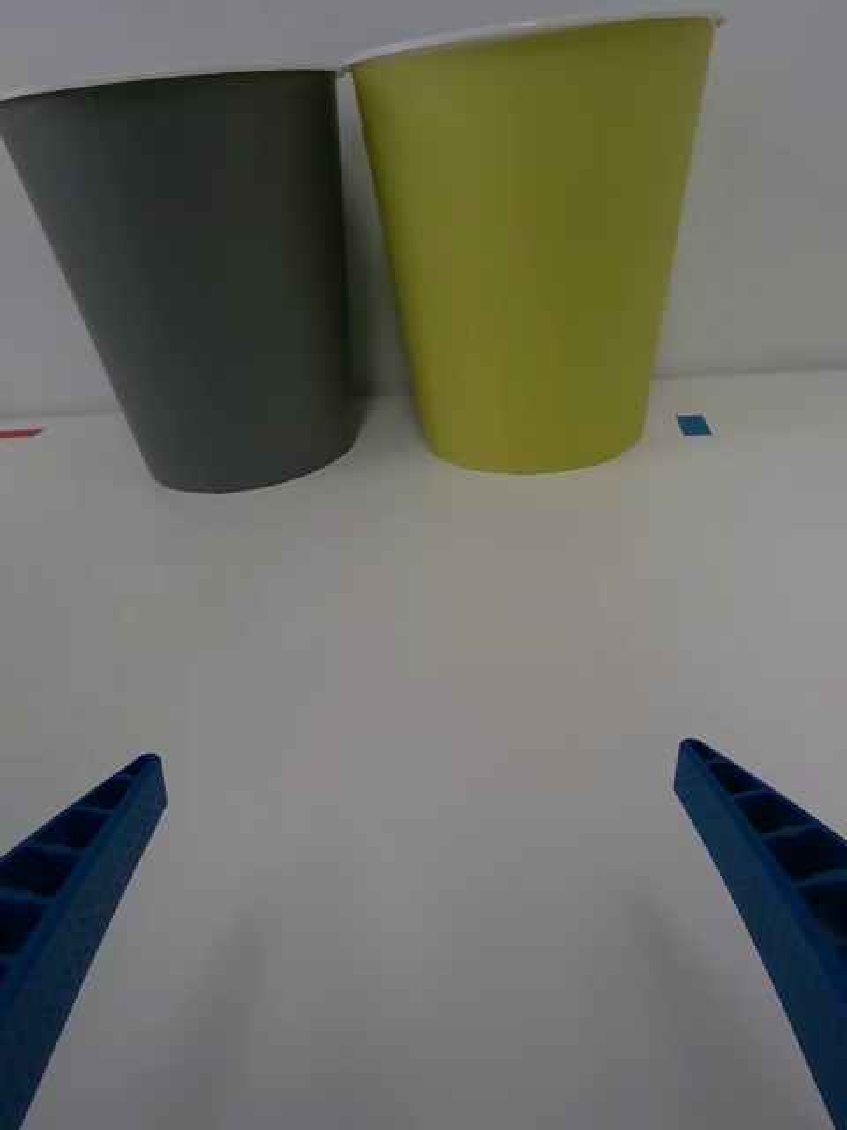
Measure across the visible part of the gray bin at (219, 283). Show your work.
True size ≈ 23.0 cm
Opposite edges: (166, 79), (197, 491)
Size in the image = √((197 - 166)² + (491 - 79)²) = 413 px
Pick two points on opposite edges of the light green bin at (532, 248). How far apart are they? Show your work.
True size ≈ 23.2 cm
Opposite edges: (531, 30), (607, 460)
Size in the image = √((607 - 531)² + (460 - 30)²) = 437 px
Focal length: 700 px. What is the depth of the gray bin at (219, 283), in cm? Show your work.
Depth = focal length × true size / size in the image = 700 × 23.0 / 413 = 39.0 cm
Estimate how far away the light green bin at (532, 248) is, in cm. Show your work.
Depth = focal length × true size / size in the image = 700 × 23.2 / 437 = 37.2 cm
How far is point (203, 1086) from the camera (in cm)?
17.2
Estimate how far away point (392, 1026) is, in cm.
18.0
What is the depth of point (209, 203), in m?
0.359
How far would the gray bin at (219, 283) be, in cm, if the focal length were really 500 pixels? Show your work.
Depth = focal length × true size / size in the image = 500 × 23.0 / 413 = 27.8 cm
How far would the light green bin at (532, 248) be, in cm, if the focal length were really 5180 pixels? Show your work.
Depth = focal length × true size / size in the image = 5180 × 23.2 / 437 = 275.0 cm
